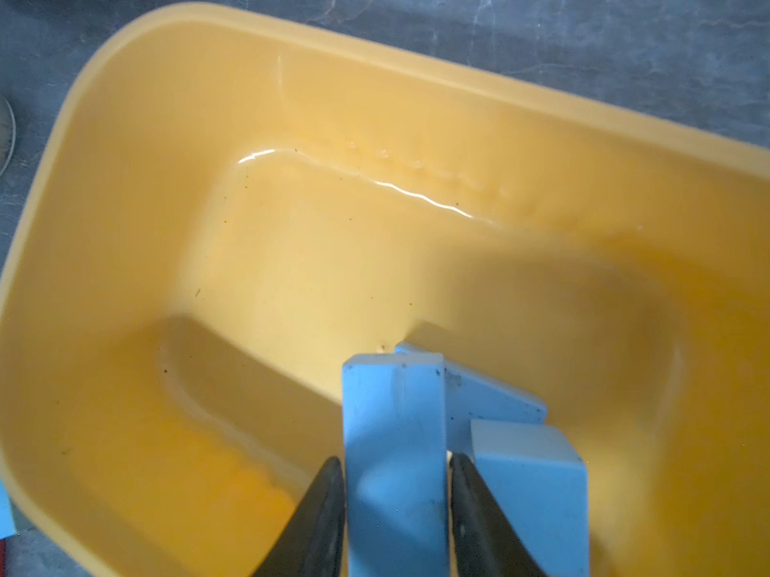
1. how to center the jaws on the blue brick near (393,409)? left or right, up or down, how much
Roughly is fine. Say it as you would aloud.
Left zero centimetres; up two centimetres
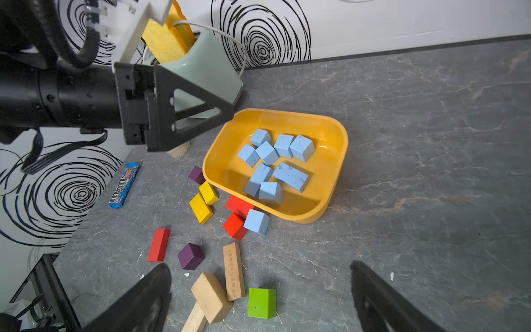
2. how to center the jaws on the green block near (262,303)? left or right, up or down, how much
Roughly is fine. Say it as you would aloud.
Right zero centimetres; down seventeen centimetres
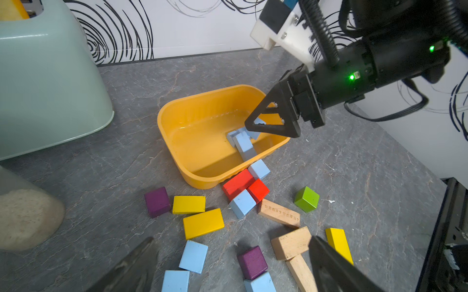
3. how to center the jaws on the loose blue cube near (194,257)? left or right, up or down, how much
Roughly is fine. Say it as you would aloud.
Left five centimetres; down thirteen centimetres
